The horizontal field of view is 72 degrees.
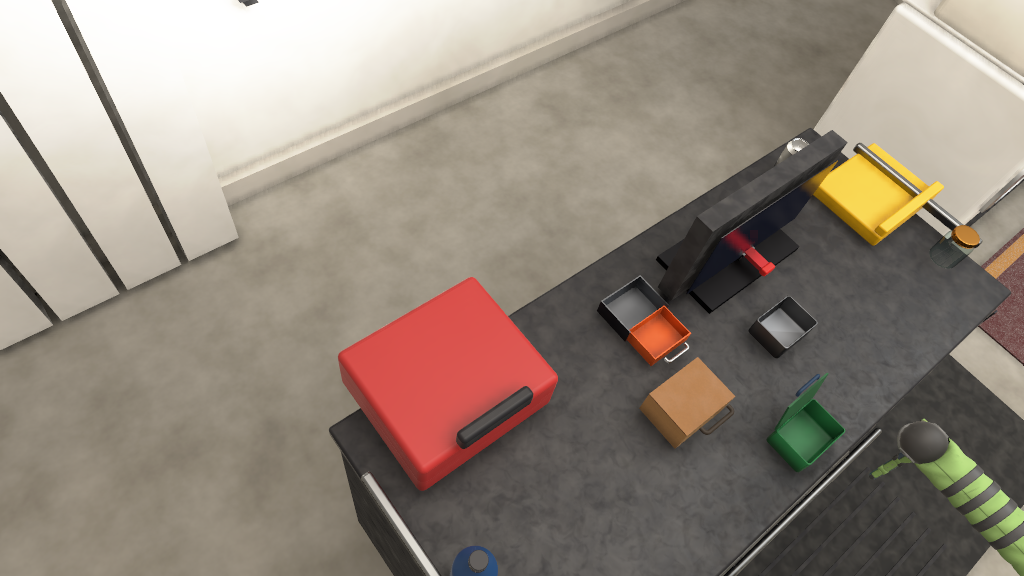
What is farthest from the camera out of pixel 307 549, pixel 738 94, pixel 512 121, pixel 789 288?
pixel 738 94

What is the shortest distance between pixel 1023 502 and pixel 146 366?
3.227 metres

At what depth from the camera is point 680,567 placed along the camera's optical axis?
1.462 m

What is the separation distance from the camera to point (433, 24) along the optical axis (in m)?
2.965

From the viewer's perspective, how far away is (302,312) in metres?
2.690

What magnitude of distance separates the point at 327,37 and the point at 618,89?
5.025 feet

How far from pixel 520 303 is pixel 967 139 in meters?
1.760

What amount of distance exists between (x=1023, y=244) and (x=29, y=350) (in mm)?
4197

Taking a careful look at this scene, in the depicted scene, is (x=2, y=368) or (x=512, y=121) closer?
(x=2, y=368)

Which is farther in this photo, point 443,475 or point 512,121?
point 512,121

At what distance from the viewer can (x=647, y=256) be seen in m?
1.879

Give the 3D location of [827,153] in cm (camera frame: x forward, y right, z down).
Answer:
(171.4, 76.5, -32.6)

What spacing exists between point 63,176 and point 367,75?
4.062 ft

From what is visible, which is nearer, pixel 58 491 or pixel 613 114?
pixel 58 491

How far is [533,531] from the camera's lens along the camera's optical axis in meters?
1.465

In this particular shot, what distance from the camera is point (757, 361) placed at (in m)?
1.747

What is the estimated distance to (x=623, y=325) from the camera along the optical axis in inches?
66.90

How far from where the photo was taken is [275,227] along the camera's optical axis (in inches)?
113.38

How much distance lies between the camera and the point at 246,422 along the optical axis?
8.007 ft

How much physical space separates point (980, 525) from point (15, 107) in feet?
7.825

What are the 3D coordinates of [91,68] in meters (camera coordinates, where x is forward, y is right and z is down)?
(2.168, -1.289, -0.673)

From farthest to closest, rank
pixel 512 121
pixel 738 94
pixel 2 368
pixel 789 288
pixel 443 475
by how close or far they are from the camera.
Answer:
pixel 738 94 > pixel 512 121 > pixel 2 368 > pixel 789 288 > pixel 443 475

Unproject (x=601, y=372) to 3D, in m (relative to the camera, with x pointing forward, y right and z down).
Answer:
(1.679, 0.213, 0.201)
